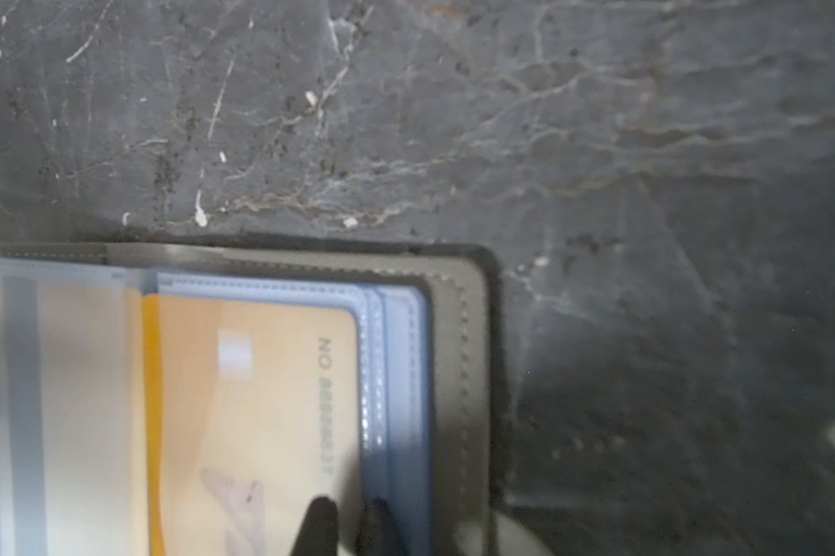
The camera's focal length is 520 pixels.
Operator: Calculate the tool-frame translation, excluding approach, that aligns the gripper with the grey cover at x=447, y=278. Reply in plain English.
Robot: Move the gripper 0.015 metres right and 0.039 metres up.
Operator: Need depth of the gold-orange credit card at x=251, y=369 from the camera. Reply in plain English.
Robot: The depth is 0.106 metres.
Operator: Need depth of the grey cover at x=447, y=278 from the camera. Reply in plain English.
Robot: The depth is 0.093 metres.
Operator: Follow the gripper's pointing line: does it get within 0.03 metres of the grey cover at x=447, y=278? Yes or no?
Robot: no
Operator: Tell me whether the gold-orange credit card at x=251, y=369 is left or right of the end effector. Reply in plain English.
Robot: For the gold-orange credit card at x=251, y=369, it's left.
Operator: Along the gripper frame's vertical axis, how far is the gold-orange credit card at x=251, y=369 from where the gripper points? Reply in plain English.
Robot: Estimate: 0.016 metres up.
